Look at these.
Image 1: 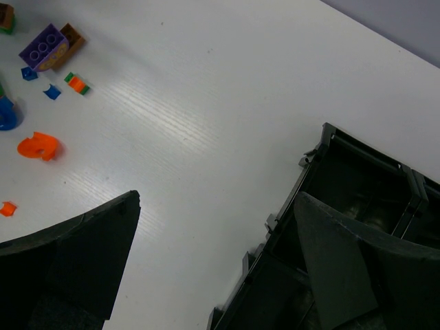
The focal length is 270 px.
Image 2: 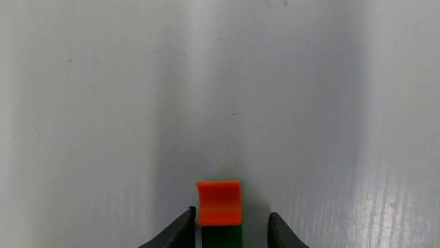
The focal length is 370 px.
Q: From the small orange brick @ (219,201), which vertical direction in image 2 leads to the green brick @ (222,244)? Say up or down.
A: down
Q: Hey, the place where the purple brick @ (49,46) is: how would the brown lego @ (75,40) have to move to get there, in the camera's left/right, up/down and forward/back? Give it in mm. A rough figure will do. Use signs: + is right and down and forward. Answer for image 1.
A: -28, 14, -15
